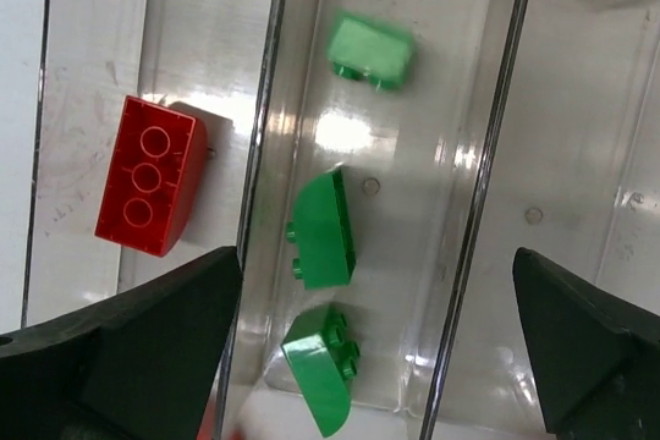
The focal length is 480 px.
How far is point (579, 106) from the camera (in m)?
0.221
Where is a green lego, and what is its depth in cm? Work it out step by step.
Position in the image: (322, 355)
Edge pixels: (304, 313), (349, 413)
Apparent span = sqrt((349 - 304)**2 + (413 - 313)**2) = 110 px
Actual span ~ 4.9 cm
Depth = focal length * actual span / apparent span = 480 * 4.9 / 110 = 21.4 cm
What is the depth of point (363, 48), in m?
0.195
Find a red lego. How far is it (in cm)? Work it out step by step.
Position in the image: (158, 159)
Edge pixels: (133, 246), (170, 110)
Apparent span = sqrt((170 - 133)**2 + (246 - 110)**2) = 141 px
Actual span ~ 6.1 cm
Depth = focal length * actual span / apparent span = 480 * 6.1 / 141 = 20.8 cm
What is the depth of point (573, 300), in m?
0.100
